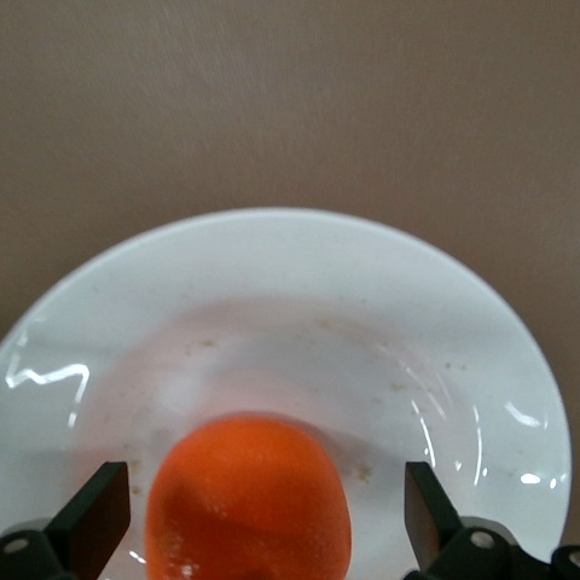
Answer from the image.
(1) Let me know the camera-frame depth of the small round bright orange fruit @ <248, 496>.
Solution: 14.4 cm
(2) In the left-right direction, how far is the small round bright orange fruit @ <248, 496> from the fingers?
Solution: 0.5 cm left
